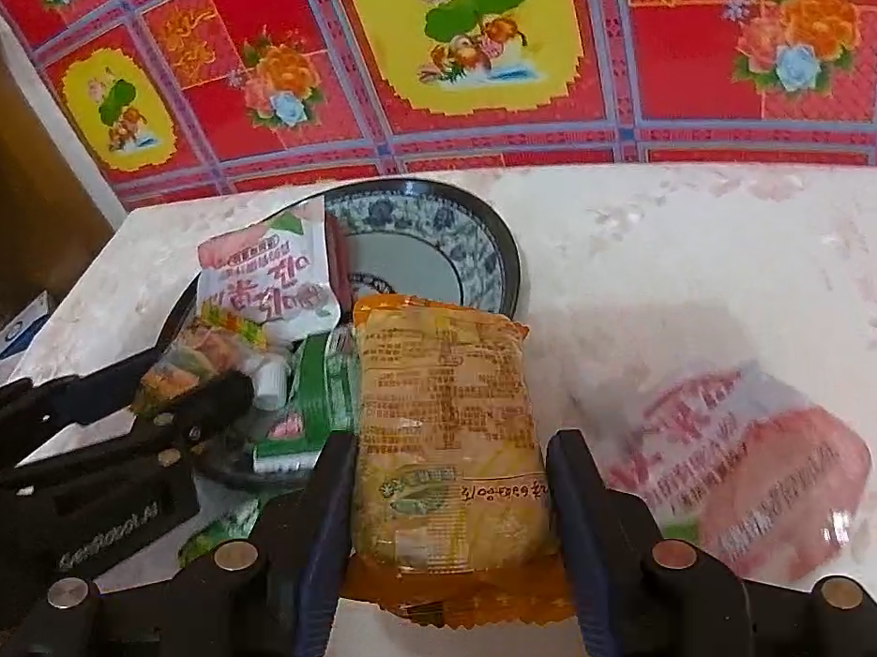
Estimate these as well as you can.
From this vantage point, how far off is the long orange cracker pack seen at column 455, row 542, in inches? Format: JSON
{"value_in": 3.8}

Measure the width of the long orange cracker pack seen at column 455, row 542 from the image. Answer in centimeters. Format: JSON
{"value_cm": 3.7}

